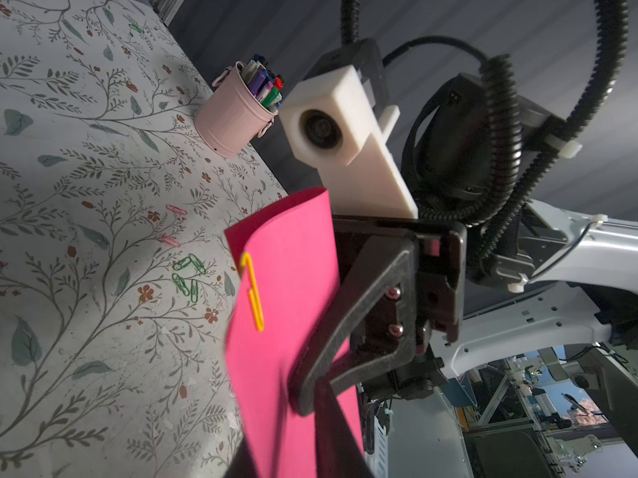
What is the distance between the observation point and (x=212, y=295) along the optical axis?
31.5cm

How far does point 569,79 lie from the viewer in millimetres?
524

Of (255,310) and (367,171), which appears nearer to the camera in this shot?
(255,310)

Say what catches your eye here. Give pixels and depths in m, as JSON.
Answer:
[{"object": "yellow paperclip", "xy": [253, 292], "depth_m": 0.076}]

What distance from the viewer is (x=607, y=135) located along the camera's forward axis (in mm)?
553

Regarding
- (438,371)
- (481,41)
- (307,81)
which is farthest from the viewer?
(481,41)

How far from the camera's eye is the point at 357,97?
0.11 meters

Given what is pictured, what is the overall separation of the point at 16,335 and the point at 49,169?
0.14 metres

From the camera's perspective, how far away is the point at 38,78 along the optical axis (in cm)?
25.2

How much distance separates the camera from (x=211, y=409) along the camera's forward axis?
253 millimetres

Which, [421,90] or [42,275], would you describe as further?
[421,90]

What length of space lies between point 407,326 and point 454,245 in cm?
4.5

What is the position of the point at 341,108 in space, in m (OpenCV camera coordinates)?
(0.008, -0.048, 0.106)

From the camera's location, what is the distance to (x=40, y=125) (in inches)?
9.25

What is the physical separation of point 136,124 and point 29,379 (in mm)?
294

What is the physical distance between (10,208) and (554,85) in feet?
2.59

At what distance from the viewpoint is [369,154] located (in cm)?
12.5

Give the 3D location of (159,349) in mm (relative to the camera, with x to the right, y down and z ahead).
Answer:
(-148, 96, 236)
